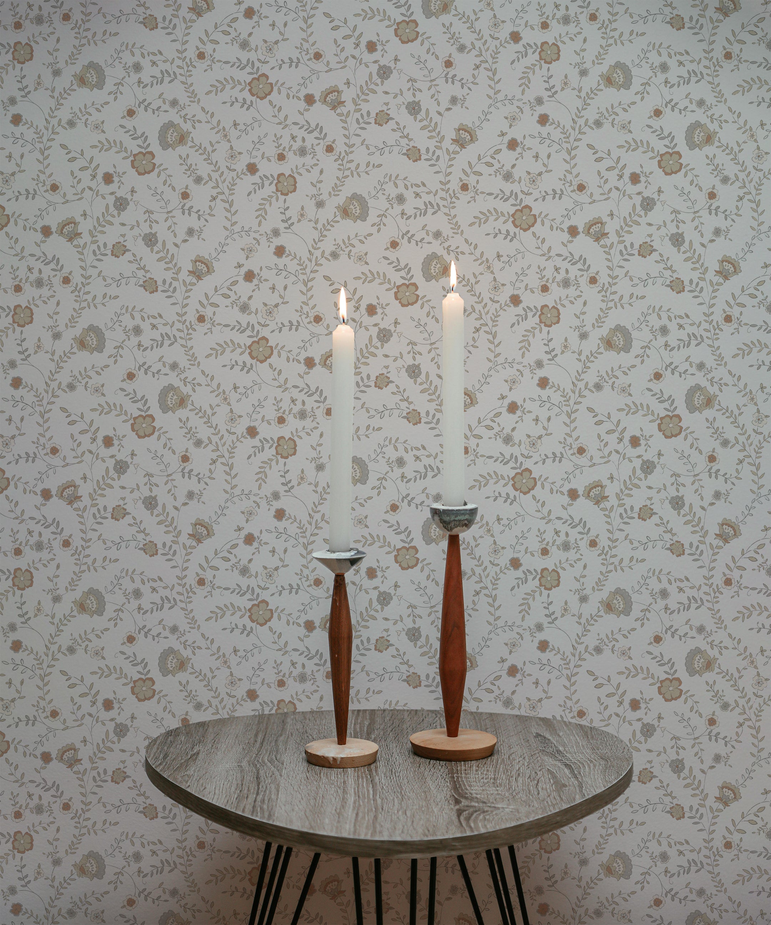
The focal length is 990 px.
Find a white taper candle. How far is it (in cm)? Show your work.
Location: (341, 435)
Edges: (339, 551), (342, 289)
Apparent span = sqrt((342 - 339)^2 + (551 - 289)^2) = 262 px
True span ≈ 25.7 cm
Depth = focal length * true span / apparent span = 990 * 25.7 / 262 = 97.1 cm
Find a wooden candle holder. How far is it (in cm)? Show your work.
Location: (453, 654)
Edges: (453, 508), (453, 759)
Apparent span = 759 - 508 = 251 px
True span ≈ 25.7 cm
Depth = focal length * true span / apparent span = 990 * 25.7 / 251 = 101.4 cm
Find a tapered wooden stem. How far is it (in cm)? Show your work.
Location: (452, 639)
Edges: (452, 534), (452, 737)
Apparent span = 737 - 534 = 203 px
True span ≈ 20.8 cm
Depth = focal length * true span / apparent span = 990 * 20.8 / 203 = 101.4 cm
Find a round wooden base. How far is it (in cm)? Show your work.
Location: (454, 746)
Edges: (412, 744), (494, 746)
Apparent span = sqrt((494 - 412)^2 + (746 - 744)^2) = 82 px
True span ≈ 8.3 cm
Depth = focal length * true span / apparent span = 990 * 8.3 / 82 = 100.2 cm
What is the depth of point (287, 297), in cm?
134.6
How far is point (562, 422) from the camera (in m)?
1.348
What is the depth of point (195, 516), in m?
1.335
